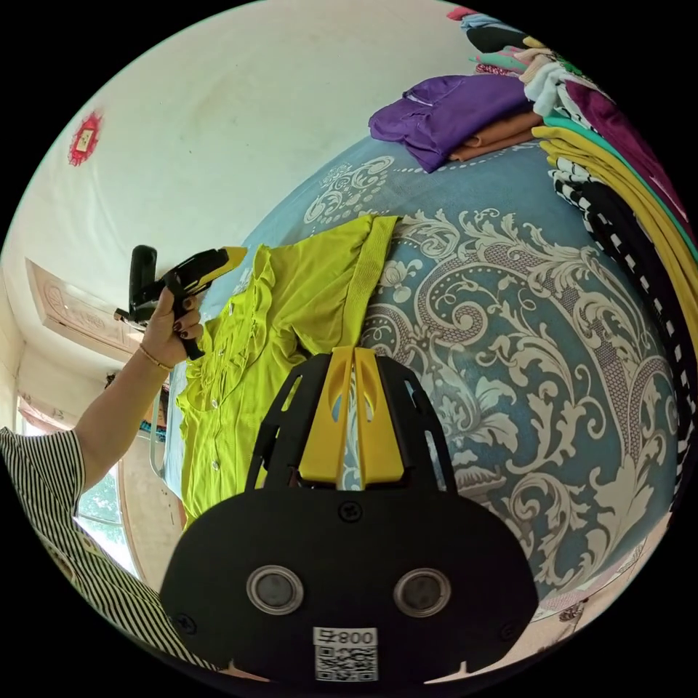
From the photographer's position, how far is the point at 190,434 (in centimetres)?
60.0

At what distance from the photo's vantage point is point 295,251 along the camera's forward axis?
441 mm

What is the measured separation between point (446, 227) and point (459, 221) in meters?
0.020

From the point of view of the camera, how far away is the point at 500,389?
0.147 m

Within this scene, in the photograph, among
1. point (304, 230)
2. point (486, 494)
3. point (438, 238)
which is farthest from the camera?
point (304, 230)

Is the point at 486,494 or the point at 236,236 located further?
the point at 236,236

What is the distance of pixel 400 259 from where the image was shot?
262 mm

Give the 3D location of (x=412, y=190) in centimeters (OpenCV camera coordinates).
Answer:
(11.5, -29.9, 29.3)

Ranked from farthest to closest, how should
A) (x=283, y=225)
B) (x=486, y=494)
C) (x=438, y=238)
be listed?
(x=283, y=225) > (x=438, y=238) > (x=486, y=494)

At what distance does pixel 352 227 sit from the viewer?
12.90 inches

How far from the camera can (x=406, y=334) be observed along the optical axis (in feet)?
0.729

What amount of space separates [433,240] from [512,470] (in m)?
0.273

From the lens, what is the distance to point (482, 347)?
168 millimetres

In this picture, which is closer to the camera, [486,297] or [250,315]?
[486,297]

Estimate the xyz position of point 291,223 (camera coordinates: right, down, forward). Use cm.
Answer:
(-20.0, -44.2, 59.3)

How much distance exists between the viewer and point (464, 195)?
223 millimetres

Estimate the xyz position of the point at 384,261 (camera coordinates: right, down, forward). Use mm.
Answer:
(51, -135, 276)

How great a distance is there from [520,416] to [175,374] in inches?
72.03

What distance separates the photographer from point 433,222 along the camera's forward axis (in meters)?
0.245

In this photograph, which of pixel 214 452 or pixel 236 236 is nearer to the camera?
pixel 214 452

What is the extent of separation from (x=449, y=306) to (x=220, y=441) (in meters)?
0.549

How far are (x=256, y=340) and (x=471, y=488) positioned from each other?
0.455 m

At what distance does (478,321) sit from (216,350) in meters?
0.778
